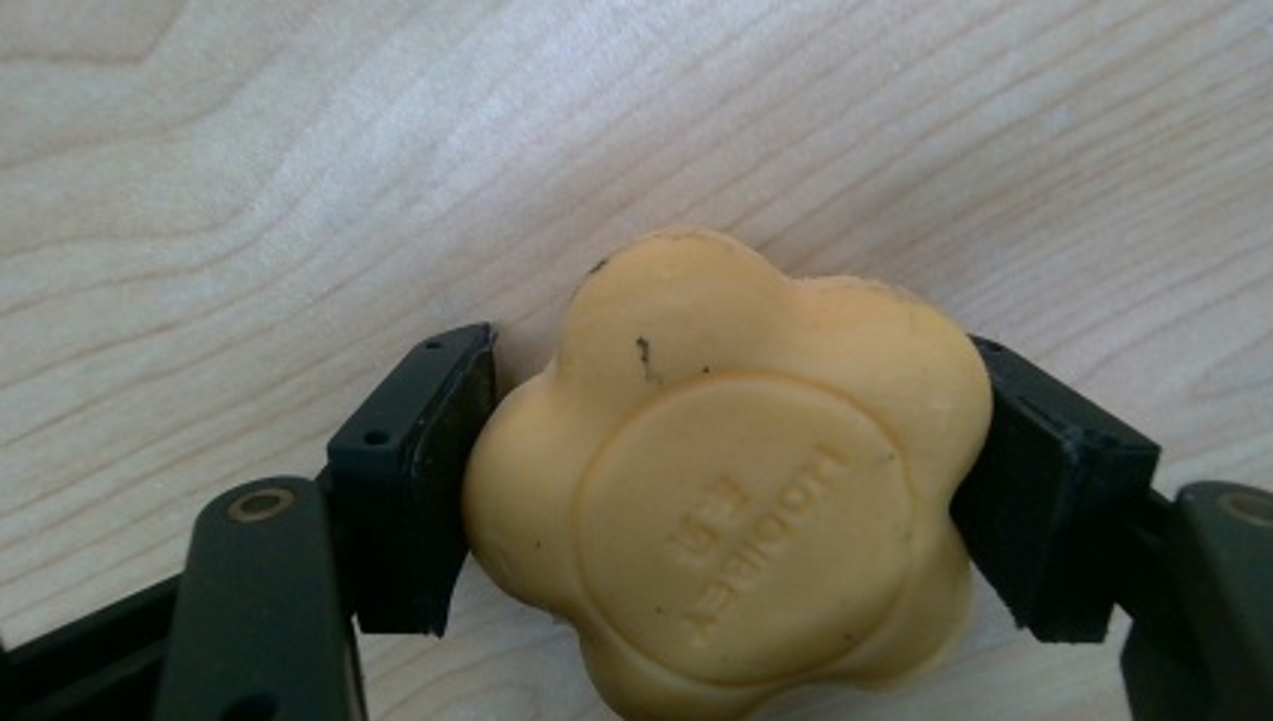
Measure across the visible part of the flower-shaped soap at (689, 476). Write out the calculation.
True size: about 5.0 cm
Opposite edges: (475, 453), (947, 505)
Apparent size = sqrt((947 - 475)^2 + (505 - 453)^2) = 475 px
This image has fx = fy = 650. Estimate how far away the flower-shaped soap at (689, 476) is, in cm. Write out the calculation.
Distance = focal length * true size / apparent size = 650 * 5.0 / 475 = 6.8 cm
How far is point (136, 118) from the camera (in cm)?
9.6
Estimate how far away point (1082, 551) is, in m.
0.067
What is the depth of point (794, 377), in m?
0.062
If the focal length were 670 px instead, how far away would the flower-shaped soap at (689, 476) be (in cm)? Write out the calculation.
Distance = focal length * true size / apparent size = 670 * 5.0 / 475 = 7.1 cm
